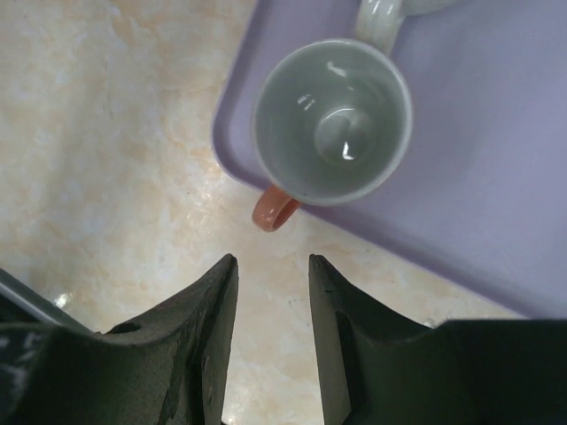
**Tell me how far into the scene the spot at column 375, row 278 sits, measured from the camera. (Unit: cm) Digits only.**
23.9

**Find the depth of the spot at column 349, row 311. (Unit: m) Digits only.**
0.086

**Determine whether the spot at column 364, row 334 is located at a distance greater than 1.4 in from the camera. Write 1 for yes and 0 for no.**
1

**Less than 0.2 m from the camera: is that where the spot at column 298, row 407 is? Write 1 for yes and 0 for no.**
0

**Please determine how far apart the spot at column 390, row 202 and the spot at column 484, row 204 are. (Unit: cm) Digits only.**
5.6

